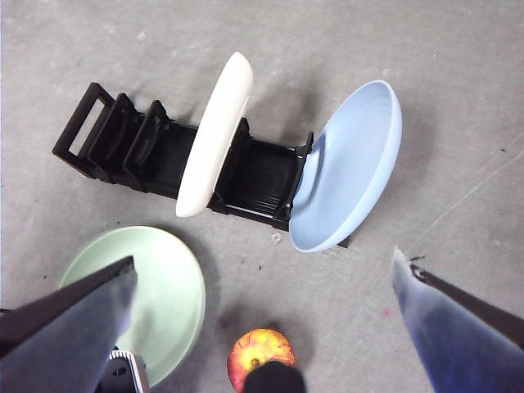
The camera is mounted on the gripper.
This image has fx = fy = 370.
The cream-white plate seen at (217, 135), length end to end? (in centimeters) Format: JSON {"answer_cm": 17.7}
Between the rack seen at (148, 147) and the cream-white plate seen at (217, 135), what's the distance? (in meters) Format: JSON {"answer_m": 0.228}
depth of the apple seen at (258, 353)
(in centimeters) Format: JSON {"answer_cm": 37.1}
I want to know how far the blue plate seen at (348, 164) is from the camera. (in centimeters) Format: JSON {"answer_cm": 43.0}
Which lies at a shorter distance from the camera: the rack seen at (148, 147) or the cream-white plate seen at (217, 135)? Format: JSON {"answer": "cream-white plate"}
